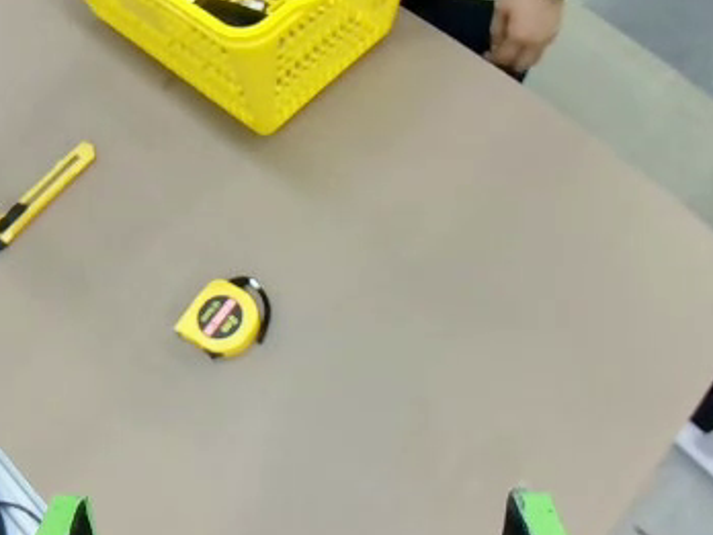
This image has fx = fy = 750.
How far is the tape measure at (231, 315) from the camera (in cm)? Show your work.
Physical span ≈ 7.2 cm
Edge pixels: (206, 349), (256, 282)
Apparent span = √((256 − 206)² + (349 − 282)²) = 84 px
Depth = focal length × physical span ÷ apparent span = 750 × 7.2 ÷ 84 = 64.3 cm
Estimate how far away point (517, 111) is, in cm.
69.7
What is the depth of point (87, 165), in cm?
69.8
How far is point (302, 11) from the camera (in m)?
0.525
